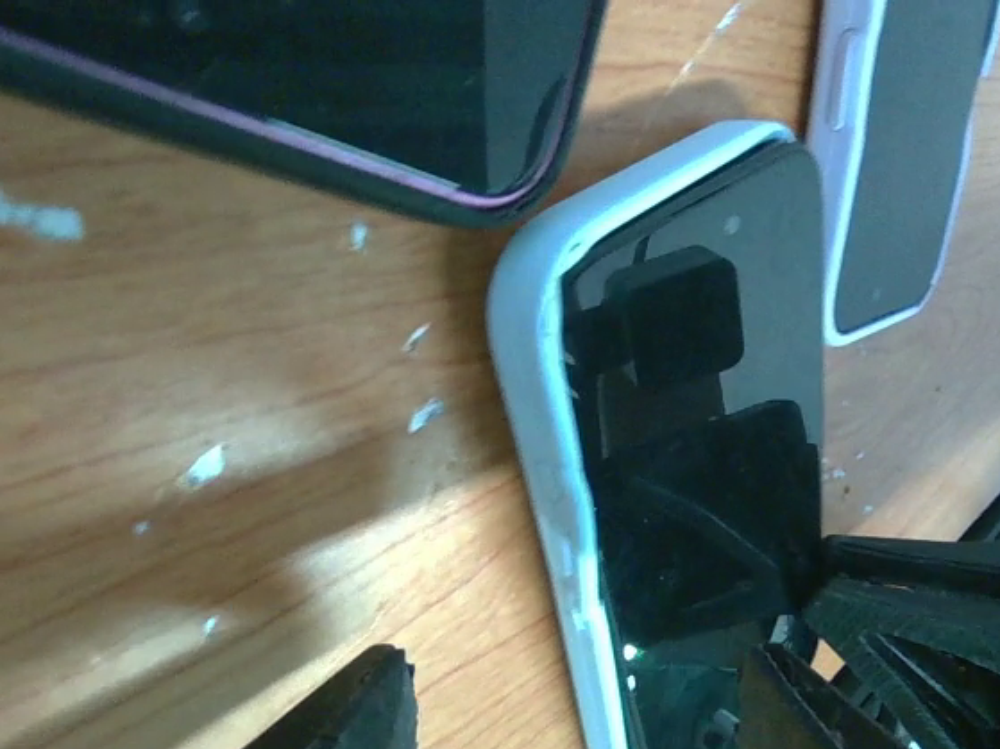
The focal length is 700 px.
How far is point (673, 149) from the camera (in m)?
0.113
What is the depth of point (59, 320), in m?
0.068
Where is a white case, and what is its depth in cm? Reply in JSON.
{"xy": [526, 340], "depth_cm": 9.4}
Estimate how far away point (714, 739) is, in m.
0.166
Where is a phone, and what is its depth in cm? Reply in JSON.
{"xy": [435, 108], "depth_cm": 7.6}
